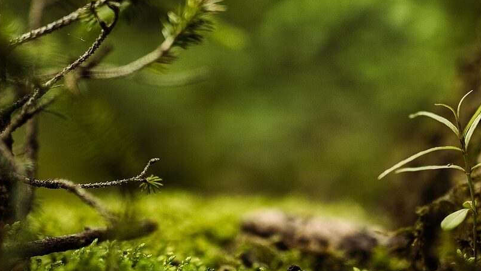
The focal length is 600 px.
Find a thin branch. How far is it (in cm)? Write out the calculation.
Pixel: (85, 238)
Opposite edges: (14, 251), (157, 226)
Size in pixels = sqrt((157 - 14)^2 + (251 - 226)^2) = 145 px
True size ≈ 6.8 cm
Depth = focal length * true size / size in pixels = 600 * 6.8 / 145 = 28.1 cm
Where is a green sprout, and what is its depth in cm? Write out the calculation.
Pixel: (463, 157)
Opposite edges: (469, 91), (474, 258)
Size in pixels = sqrt((474 - 469)^2 + (258 - 91)^2) = 167 px
True size ≈ 8.1 cm
Depth = focal length * true size / size in pixels = 600 * 8.1 / 167 = 29.1 cm
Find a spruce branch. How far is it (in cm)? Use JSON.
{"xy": [174, 35], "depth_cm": 31.0}
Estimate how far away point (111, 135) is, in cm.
24.2
